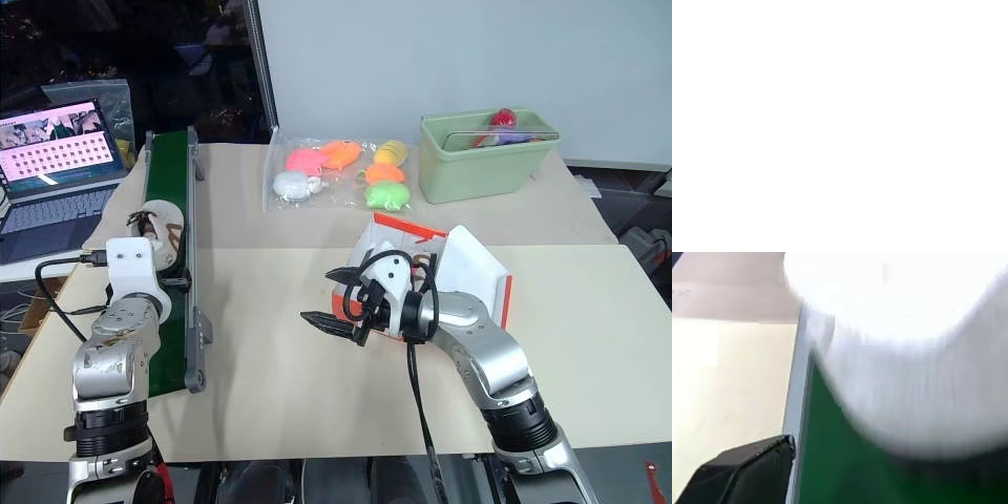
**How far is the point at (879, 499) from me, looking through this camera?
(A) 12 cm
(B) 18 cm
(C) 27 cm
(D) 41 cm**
A

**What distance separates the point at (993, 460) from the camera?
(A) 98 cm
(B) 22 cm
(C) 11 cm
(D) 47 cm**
C

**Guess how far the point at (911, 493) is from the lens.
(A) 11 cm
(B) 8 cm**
A

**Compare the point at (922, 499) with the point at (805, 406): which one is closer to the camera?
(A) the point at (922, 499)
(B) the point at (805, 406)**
A

